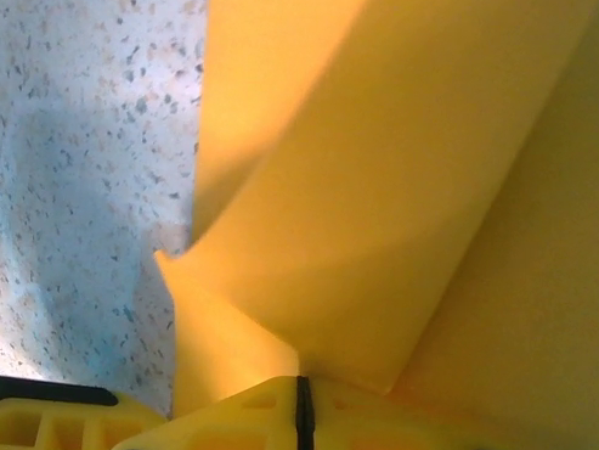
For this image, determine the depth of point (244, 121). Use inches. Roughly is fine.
3
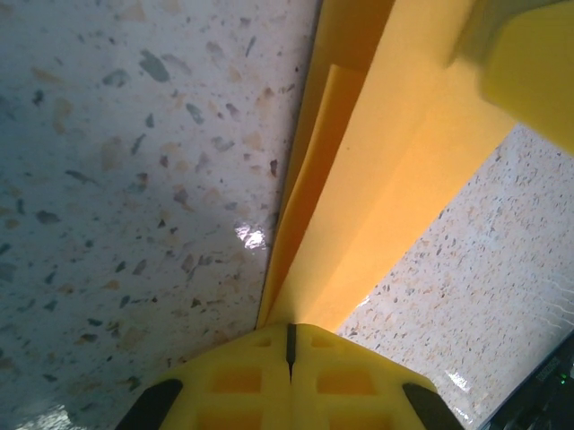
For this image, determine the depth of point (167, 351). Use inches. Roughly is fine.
3
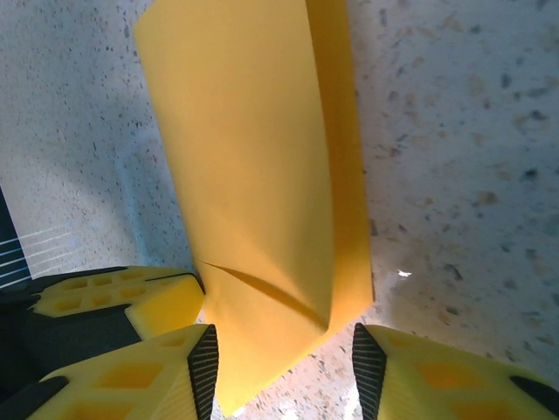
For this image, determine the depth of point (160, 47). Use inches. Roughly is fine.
5
